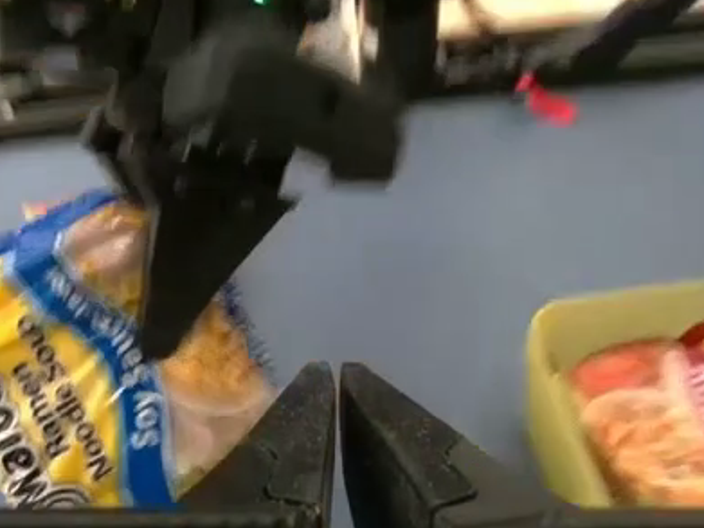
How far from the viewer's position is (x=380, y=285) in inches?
13.77

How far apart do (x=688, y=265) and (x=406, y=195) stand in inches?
6.58

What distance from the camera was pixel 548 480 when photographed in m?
0.27

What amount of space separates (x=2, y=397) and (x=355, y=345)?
182 mm

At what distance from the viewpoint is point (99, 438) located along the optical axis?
194 mm

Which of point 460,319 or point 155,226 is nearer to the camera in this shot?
point 155,226

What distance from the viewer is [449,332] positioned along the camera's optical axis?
12.84 inches

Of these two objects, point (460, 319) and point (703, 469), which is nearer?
point (703, 469)

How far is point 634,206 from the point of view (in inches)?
15.08

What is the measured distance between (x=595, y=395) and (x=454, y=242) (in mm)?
147

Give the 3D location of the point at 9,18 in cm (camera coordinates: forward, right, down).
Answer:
(15.8, -9.8, -7.1)

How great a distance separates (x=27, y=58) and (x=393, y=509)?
170mm

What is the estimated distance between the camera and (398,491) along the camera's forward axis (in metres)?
0.07

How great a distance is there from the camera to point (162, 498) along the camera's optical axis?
7.79 inches

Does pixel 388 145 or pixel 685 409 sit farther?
pixel 685 409

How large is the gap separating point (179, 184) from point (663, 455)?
193 mm

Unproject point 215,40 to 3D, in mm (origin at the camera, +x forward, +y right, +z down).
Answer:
(132, -32, -51)

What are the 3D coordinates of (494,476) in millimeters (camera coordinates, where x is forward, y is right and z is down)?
(66, 15, 23)

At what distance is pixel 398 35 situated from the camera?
1.441 feet

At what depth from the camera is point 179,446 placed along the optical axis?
8.02 inches

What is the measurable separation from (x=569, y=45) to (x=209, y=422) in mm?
393

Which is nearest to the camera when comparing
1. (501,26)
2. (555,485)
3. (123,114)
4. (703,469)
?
(123,114)

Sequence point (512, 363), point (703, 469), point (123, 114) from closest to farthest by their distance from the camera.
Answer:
point (123, 114), point (703, 469), point (512, 363)
